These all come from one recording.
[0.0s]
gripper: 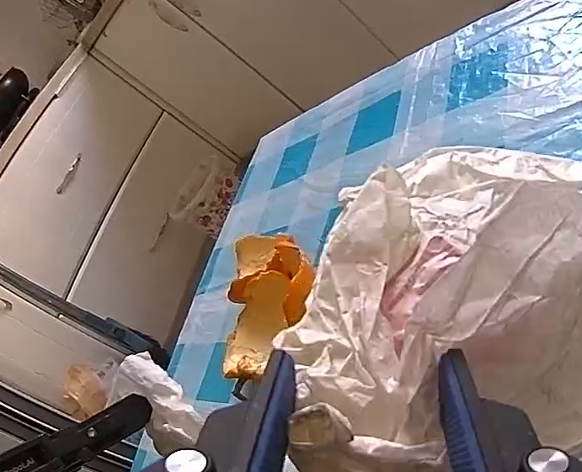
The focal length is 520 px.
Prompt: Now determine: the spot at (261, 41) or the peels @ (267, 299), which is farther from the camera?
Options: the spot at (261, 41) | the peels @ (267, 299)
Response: the spot at (261, 41)

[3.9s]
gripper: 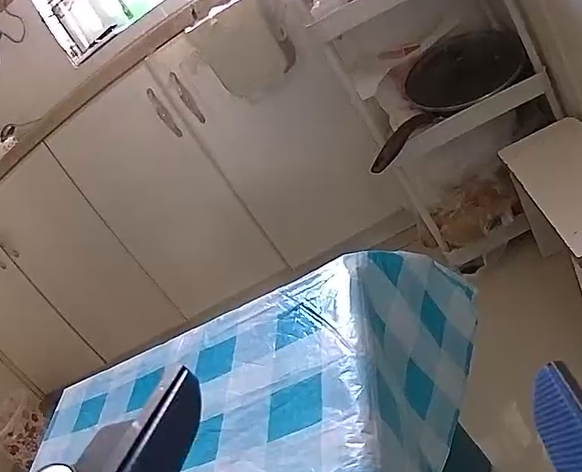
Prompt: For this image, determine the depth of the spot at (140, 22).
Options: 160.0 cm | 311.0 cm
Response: 160.0 cm

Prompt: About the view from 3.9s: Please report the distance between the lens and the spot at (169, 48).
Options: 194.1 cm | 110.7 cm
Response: 110.7 cm

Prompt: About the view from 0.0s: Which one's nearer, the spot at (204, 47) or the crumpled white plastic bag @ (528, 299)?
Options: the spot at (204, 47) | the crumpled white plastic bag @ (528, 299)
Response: the crumpled white plastic bag @ (528, 299)

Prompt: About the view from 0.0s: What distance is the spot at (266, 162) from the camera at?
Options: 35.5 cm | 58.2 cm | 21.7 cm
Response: 58.2 cm

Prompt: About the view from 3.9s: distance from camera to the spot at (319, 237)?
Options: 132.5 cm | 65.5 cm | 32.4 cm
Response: 132.5 cm

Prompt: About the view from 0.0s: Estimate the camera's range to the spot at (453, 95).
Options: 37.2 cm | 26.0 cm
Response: 37.2 cm

